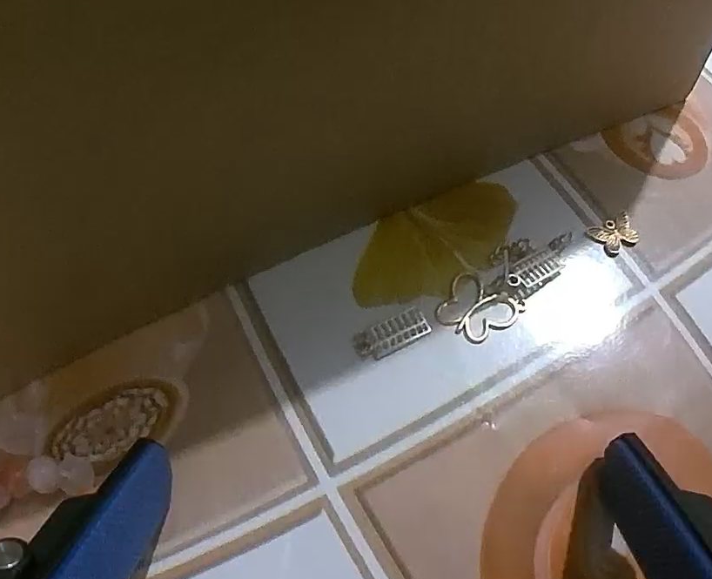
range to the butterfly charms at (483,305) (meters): 0.130
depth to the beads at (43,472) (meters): 0.109
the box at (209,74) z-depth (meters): 0.078
